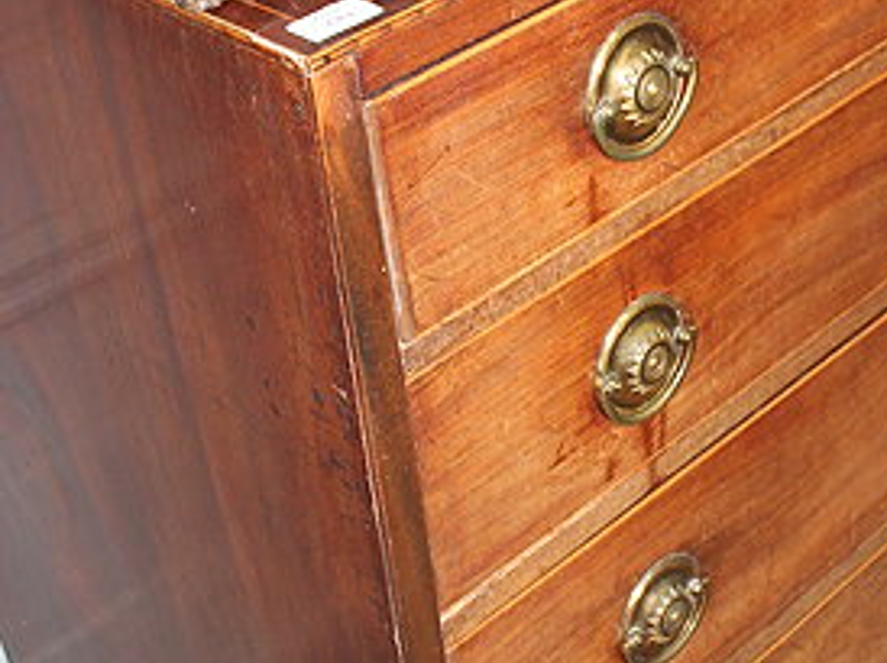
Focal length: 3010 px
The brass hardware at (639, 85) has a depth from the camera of 1.61 metres.
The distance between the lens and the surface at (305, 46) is 1.46 metres.
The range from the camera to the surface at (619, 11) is 1.59 metres.
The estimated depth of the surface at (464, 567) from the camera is 1.66 metres.
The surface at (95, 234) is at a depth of 1.70 metres.
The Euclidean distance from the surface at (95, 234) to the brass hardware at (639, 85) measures 0.33 metres.
